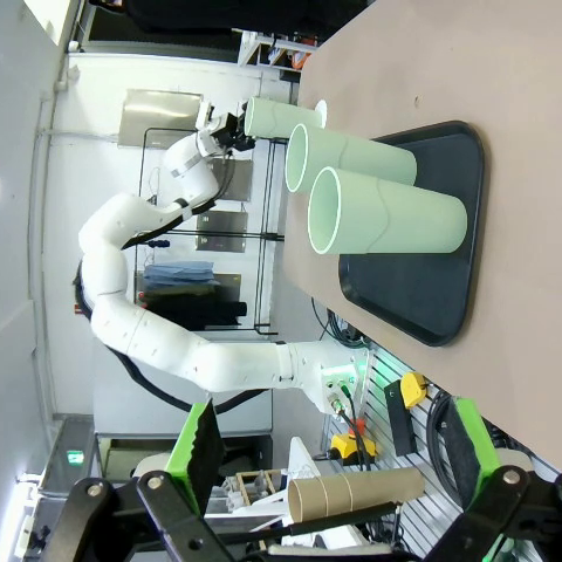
Q: Given the location of the black tray at (417, 292), what camera-frame translation (left/right, up/down, forward/back) would bring the cup at (360, 213) to it? Use centimeters.
A: right: 8.6 centimetres, down: 7.1 centimetres, forward: 15.1 centimetres
Q: Looking at the gripper camera image, is the cup at (360, 213) narrower than 10 centimetres? True or false?
A: true
